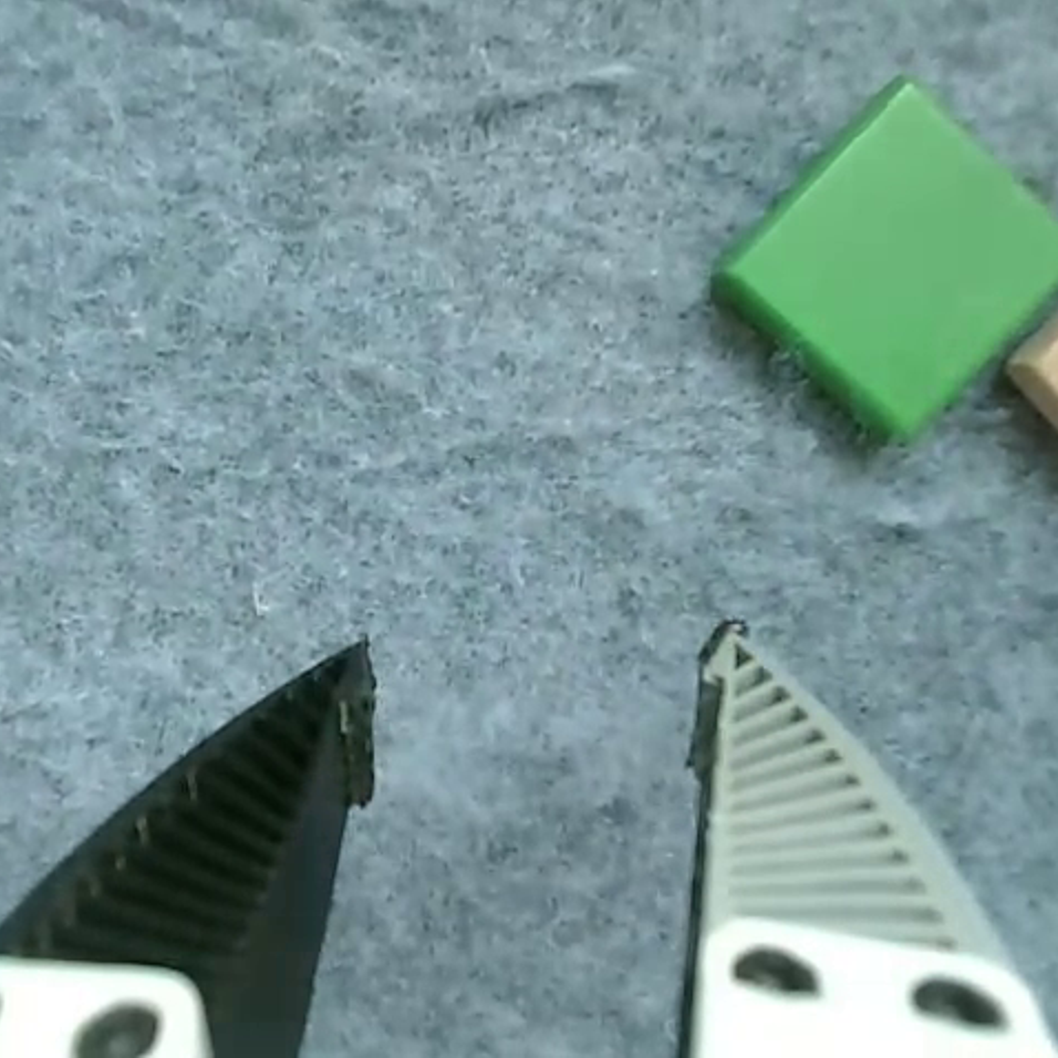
Find the true width of the green square. In inches, please. Leave out the unit. 1.4
Depth estimate for the green square, please. In inches, please. Leave out the unit. 5.2
